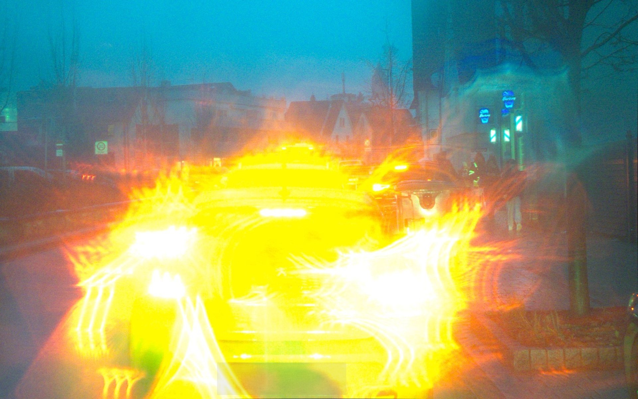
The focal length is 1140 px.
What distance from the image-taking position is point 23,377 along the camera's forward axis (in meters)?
8.55

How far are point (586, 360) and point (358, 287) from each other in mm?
3111

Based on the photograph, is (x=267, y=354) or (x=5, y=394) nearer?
(x=267, y=354)

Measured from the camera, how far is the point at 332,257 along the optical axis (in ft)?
19.9

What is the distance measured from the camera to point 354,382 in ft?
19.1

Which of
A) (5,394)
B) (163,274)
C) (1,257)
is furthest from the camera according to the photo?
(1,257)

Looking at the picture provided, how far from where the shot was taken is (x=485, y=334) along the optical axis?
10.5 meters

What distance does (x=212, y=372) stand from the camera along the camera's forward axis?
591 centimetres

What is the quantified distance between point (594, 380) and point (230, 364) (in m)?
3.47

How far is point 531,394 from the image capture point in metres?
7.95

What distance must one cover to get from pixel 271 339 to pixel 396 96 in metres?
31.5

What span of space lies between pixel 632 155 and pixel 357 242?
62.0 feet

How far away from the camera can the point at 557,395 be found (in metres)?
7.78

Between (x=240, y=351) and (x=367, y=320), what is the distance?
2.23 feet

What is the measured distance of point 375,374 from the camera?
591cm

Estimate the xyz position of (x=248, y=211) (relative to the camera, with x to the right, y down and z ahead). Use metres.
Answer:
(-0.39, 0.09, 6.42)

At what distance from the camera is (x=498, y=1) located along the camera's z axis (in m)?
9.56

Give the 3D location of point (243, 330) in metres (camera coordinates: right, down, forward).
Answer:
(-0.38, 0.70, 5.94)

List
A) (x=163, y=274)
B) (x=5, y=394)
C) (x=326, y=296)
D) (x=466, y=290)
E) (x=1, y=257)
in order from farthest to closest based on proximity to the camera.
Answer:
(x=1, y=257) → (x=466, y=290) → (x=5, y=394) → (x=163, y=274) → (x=326, y=296)

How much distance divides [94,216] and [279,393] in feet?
77.0

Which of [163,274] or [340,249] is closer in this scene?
[340,249]

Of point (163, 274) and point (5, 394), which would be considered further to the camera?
point (5, 394)

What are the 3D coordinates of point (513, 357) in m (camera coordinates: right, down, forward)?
(1.55, 1.26, 8.96)
